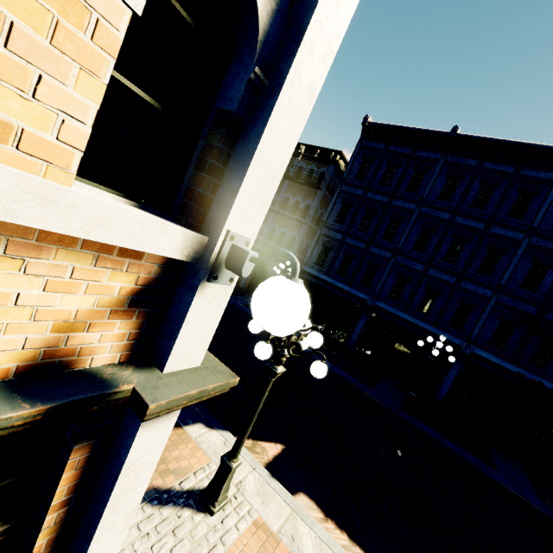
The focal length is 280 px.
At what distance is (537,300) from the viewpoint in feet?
41.4

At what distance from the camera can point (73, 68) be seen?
92 centimetres

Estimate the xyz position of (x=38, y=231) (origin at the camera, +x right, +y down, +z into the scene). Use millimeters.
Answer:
(-884, -169, 1027)

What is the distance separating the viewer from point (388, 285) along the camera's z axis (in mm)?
15914

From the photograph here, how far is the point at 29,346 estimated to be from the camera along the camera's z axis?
117cm

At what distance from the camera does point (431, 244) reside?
15.1 metres

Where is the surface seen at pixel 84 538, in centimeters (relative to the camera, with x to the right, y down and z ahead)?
(-126, 172, 181)

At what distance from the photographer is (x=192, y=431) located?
19.3ft

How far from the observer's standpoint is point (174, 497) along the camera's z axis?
4.45m

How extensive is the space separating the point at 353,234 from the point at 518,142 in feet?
28.5

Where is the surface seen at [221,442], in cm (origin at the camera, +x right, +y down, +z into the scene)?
(-118, 357, 594)

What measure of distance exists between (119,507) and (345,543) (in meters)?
5.25

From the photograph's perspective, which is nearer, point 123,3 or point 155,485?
point 123,3

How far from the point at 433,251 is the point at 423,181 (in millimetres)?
4155

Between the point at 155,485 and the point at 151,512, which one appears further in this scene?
the point at 155,485

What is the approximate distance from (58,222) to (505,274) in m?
16.9

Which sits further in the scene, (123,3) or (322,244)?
(322,244)

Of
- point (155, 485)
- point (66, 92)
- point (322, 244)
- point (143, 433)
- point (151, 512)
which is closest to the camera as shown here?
point (66, 92)

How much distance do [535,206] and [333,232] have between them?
9779 millimetres

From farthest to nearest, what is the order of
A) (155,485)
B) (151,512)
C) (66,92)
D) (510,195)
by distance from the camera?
(510,195) → (155,485) → (151,512) → (66,92)

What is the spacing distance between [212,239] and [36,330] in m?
0.87

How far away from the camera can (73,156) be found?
1016mm

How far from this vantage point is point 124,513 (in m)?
1.92
